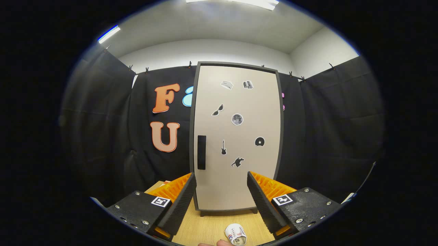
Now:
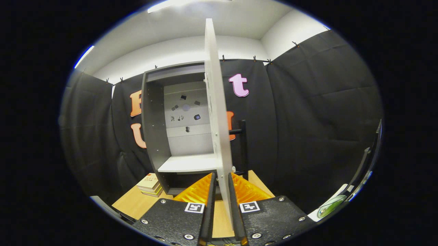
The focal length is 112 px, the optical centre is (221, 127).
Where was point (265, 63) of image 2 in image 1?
[299, 80]
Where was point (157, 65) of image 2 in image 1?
[192, 62]
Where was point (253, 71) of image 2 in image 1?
[290, 87]
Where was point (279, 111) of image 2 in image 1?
[307, 129]
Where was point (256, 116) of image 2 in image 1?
[288, 132]
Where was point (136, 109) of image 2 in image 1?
[161, 106]
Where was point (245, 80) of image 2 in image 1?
[283, 95]
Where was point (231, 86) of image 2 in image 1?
hidden
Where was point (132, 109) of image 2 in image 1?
[156, 104]
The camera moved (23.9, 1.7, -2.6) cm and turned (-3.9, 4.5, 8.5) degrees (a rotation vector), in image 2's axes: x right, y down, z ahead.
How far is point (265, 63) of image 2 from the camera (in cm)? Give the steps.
Match in image 1: (299, 80)
Lens distortion: too large to triangulate
Depth ≈ 106.2 cm
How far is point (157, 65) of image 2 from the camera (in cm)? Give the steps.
Match in image 1: (192, 62)
Lens distortion: too large to triangulate
Depth ≈ 100.2 cm
